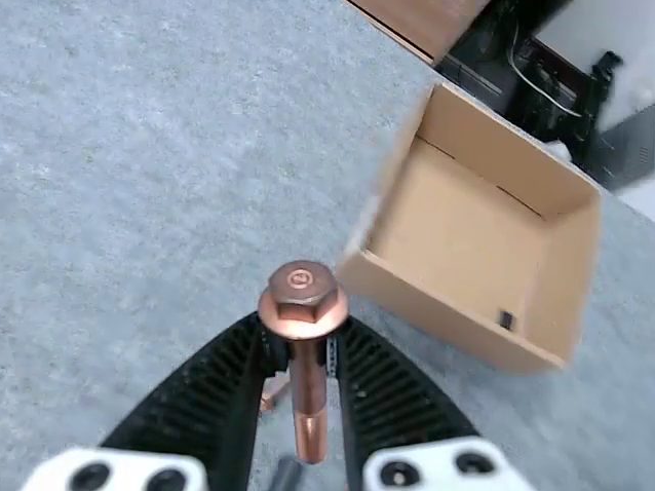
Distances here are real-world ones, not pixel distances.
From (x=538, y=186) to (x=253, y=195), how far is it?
10.64 inches

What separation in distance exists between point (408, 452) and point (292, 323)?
1.80 inches

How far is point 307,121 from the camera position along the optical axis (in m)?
0.426

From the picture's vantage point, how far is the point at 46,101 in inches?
13.96

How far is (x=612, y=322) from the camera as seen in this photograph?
46.7cm

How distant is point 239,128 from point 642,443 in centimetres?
45.9

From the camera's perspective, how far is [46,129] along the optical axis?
348 millimetres

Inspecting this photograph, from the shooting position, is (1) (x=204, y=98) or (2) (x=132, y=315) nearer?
(2) (x=132, y=315)

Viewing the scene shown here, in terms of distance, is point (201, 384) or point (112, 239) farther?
point (112, 239)

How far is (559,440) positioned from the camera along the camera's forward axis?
402mm

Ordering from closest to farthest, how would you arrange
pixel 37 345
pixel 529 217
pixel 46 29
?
pixel 37 345, pixel 46 29, pixel 529 217

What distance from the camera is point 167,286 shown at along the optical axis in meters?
0.337

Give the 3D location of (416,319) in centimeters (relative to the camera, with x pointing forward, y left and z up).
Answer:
(37.3, -7.0, -5.9)

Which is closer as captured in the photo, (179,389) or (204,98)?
(179,389)

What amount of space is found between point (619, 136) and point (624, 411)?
86.2 centimetres

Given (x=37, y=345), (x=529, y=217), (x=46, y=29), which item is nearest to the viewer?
(x=37, y=345)

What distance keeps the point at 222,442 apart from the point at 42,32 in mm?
416

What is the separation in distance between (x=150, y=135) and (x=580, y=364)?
0.428 metres

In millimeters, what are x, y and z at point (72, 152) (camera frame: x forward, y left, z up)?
(348, 193, 70)

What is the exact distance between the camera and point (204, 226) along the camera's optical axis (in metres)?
0.362

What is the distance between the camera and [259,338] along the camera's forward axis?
0.115 metres

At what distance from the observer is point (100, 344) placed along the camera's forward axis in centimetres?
31.1

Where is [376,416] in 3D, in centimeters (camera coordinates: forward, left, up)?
(9.0, -0.9, -3.3)
